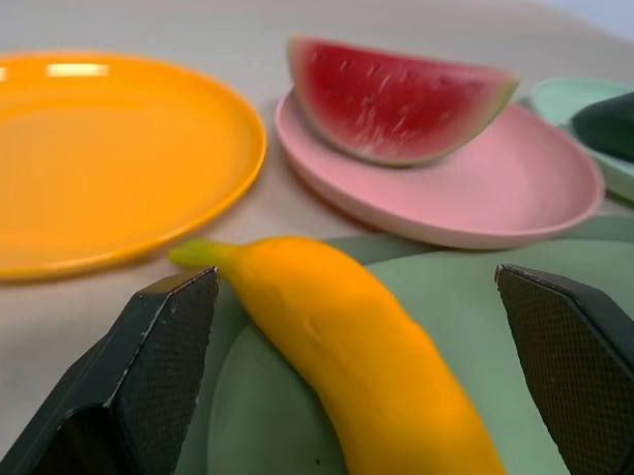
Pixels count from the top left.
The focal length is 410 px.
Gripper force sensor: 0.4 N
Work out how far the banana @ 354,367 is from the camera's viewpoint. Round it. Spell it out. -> Twelve centimetres
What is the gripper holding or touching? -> Nothing, as far as can be seen.
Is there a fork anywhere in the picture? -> No, there is no fork in view.
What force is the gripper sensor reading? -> 0.4 N
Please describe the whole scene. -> A yellow banana-shaped fruit lies on a green surface between two dark gripper jaws. Behind it are an orange plate and a pink dish with a watermelon wedge on it. At the right edge, a dark green object sits in a pale green dish.
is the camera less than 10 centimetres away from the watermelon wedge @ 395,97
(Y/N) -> N
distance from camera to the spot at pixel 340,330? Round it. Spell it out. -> Thirteen centimetres
